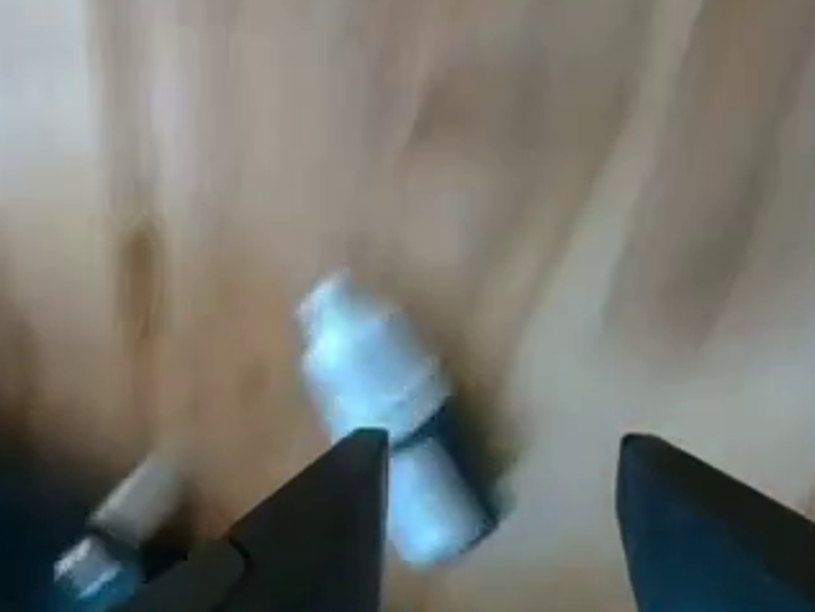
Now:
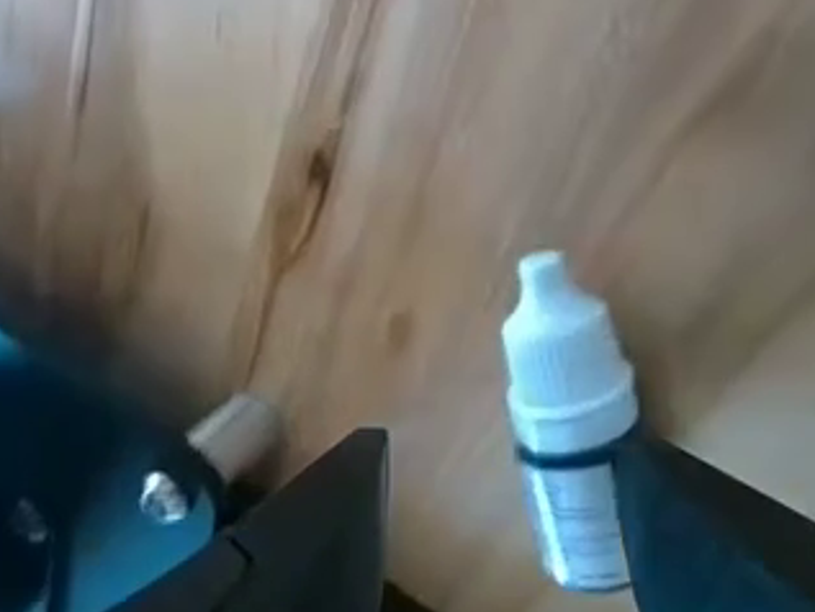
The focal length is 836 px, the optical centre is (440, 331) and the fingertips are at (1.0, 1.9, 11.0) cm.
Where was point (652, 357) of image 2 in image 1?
[450, 332]
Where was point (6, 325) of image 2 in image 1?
out of view
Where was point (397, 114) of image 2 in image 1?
[189, 196]
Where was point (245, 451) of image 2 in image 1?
[160, 508]
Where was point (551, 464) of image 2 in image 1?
[399, 448]
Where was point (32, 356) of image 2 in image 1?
out of view
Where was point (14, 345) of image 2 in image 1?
out of view
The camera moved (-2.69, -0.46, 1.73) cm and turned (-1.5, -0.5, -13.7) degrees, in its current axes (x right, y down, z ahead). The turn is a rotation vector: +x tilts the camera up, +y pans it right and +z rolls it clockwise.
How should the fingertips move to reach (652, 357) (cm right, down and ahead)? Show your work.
Match in image 1: (450, 332)
Lens distortion: small
With the camera's turn undone = (450, 332) rotated by (1.5, 0.5, 13.7) degrees = (459, 314)
Parallax in x = 459 - 652 = -193 px
Pixels from centre = 459 - 440 = 19 px
Depth = (focal length * move right - pixels from centre * move ahead) / parallax = (836 * (-2.69) - 19 * 1.73) / (-193) = (-2248.84 - 32.87) / (-193) = -2281.71 / (-193) = 11.8 cm
Right of the camera = (x - centre x) * depth / focal length = (652 - 440) * 11.8 / 836 = 3.0 cm
Down from the camera = (y - centre y) * depth / focal length = (357 - 331) * 11.8 / 836 = 0.4 cm
Offset = (right, down, depth) - fingertips = (3.0, 0.4, 11.8) - (1.0, 1.9, 11.0) = (2.0, -1.5, 0.8) cm
Between the fingers? maybe
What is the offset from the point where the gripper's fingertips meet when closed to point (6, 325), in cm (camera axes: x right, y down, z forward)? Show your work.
Match in image 1: out of view, so can't triangulate
Depth ≈ 15.2 cm
Right of the camera = (x - centre x) * depth / focal length = (6 - 440) * 15.2 / 836 = -7.9 cm
Down from the camera = (y - centre y) * depth / focal length = (325 - 331) * 15.2 / 836 = -0.1 cm
Offset = (right, down, depth) - fingertips = (-7.9, -0.1, 15.2) - (1.0, 1.9, 11.0) = (-8.9, -2.0, 4.2) cm
Between the fingers? no
